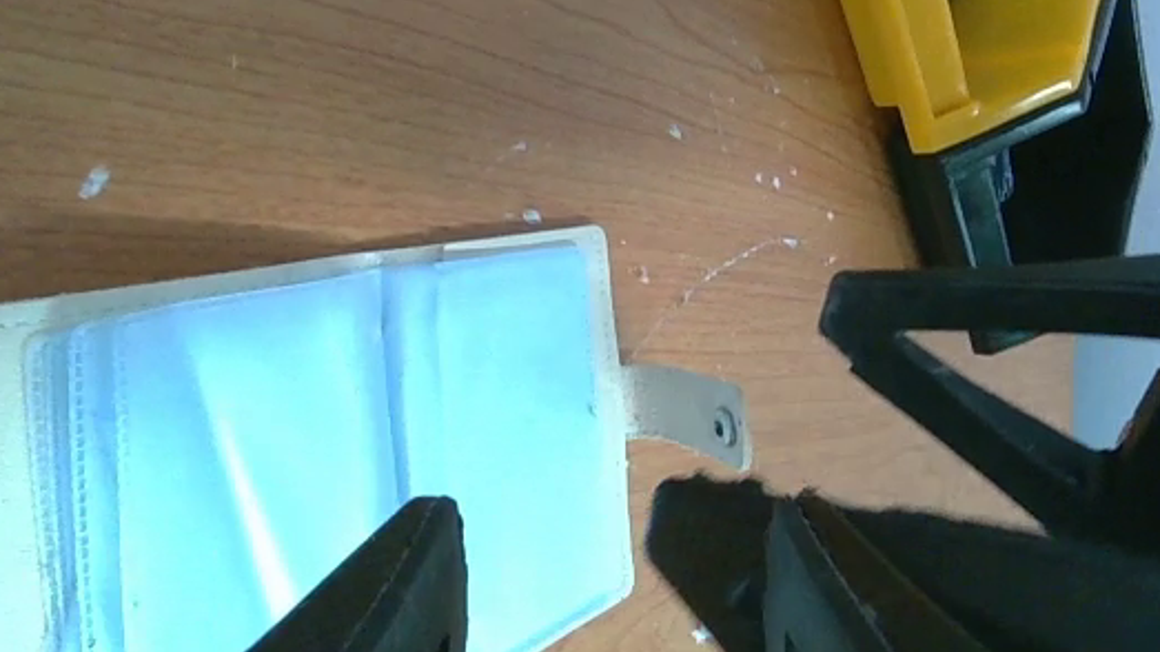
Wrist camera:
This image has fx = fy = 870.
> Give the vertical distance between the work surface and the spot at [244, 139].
Roughly 0.0 centimeters.
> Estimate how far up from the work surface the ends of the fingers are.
Roughly 9.9 centimeters.
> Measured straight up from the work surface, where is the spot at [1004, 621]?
Roughly 13.5 centimeters.
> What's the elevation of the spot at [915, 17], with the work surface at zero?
Roughly 3.8 centimeters.
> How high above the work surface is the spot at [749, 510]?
Roughly 10.3 centimeters.
